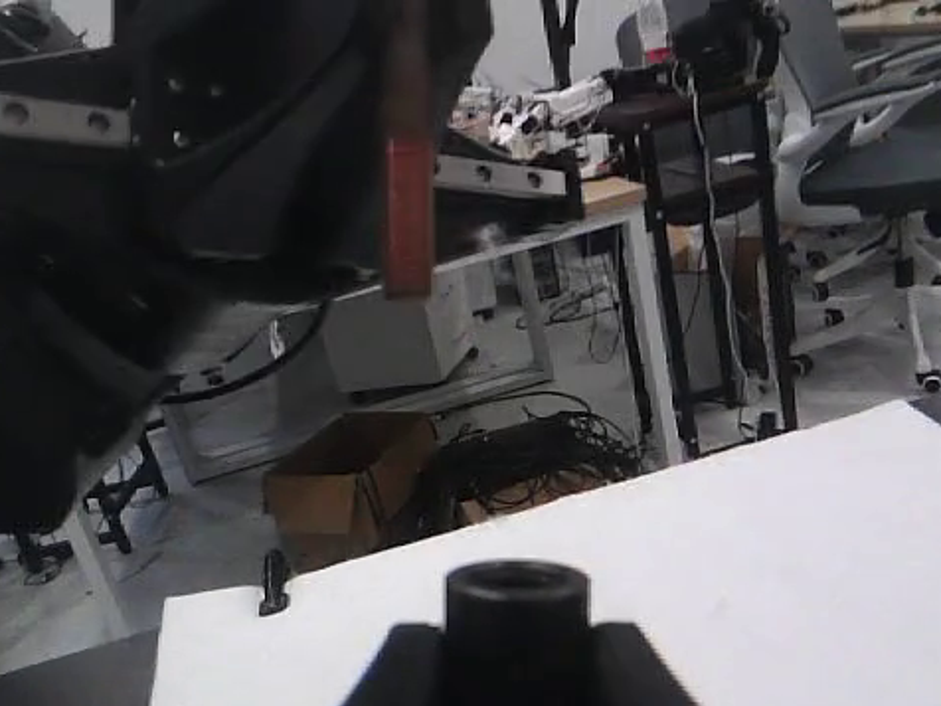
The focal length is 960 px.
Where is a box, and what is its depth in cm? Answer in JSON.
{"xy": [335, 495], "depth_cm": 199.2}
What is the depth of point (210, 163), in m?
0.184
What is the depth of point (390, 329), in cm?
298.4
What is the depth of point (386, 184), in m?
0.157
